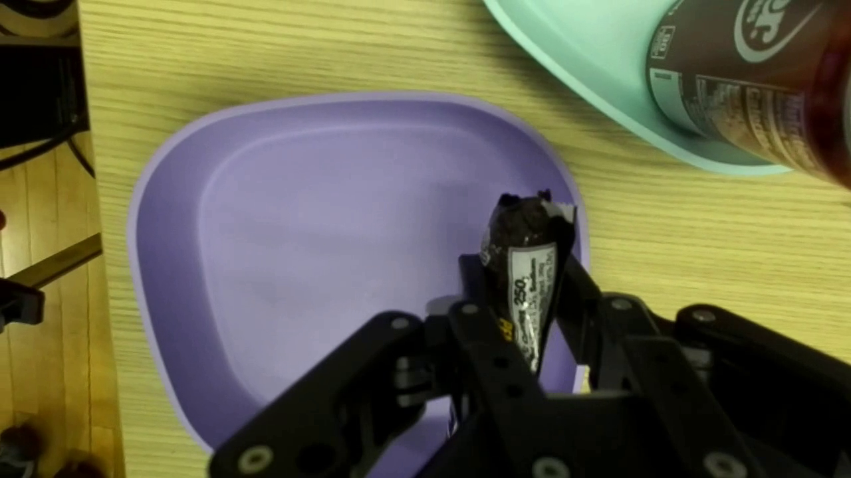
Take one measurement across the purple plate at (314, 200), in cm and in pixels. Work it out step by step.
Actual size ~ 17.2 cm
Edges: (141, 315), (528, 126)
Size in the image = sqrt((528 - 141)**2 + (315 - 126)**2) = 431 px
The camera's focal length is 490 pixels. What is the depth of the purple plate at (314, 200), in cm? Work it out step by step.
Distance from the camera = focal length * actual size / size in the image = 490 * 17.2 / 431 = 19.6 cm
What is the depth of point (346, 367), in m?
0.10
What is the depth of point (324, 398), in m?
0.10
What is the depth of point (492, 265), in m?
0.15
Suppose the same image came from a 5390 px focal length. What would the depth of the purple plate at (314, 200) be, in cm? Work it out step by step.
Distance from the camera = focal length * actual size / size in the image = 5390 * 17.2 / 431 = 215.1 cm
